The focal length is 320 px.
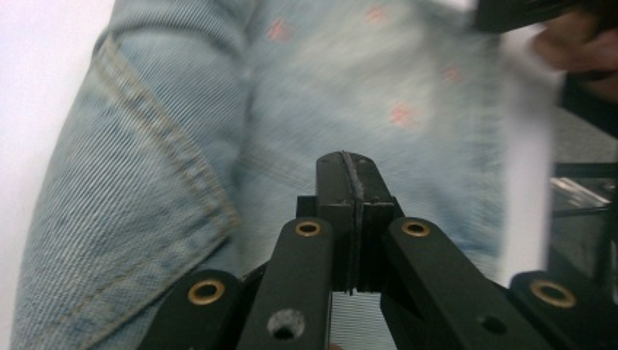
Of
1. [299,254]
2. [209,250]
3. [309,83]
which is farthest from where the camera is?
[309,83]

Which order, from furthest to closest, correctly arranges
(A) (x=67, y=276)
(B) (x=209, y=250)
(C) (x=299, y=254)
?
1. (B) (x=209, y=250)
2. (A) (x=67, y=276)
3. (C) (x=299, y=254)

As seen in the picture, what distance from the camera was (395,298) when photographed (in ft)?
0.244

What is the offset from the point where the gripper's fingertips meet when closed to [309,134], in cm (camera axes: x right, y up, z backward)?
(-0.9, 2.9, -6.9)

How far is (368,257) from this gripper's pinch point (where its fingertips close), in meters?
0.034

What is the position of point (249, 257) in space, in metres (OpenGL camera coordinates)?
(-0.025, -0.036, -0.137)

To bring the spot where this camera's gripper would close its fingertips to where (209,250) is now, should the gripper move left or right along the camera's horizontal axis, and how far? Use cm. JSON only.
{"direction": "left", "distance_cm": 5.1}

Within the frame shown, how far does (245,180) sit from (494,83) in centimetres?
19.6

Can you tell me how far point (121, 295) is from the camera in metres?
0.109

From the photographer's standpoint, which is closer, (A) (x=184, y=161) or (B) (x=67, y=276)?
(B) (x=67, y=276)

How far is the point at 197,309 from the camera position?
0.055 metres

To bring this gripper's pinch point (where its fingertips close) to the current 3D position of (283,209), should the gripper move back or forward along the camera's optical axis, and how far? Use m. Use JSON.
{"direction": "forward", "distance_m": 0.044}

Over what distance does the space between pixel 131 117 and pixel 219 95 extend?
1.61 inches

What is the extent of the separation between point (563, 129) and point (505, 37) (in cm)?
9.3

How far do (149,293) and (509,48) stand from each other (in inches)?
11.82

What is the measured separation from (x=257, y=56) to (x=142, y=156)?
0.359 ft

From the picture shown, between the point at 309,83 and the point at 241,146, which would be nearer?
the point at 241,146

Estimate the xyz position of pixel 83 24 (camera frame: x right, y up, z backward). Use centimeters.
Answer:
(-13.5, 9.1, -18.9)

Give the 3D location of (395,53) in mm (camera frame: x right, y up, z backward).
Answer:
(64, 88, -229)

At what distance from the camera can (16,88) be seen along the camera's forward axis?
0.159m

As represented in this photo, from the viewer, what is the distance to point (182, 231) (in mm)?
127

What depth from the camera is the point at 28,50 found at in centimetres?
17.2

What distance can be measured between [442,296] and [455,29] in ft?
0.858

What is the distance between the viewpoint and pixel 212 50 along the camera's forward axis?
6.38 inches

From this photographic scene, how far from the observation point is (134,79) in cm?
14.0

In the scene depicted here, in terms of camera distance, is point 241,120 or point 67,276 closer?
point 67,276

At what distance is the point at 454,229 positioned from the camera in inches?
6.64
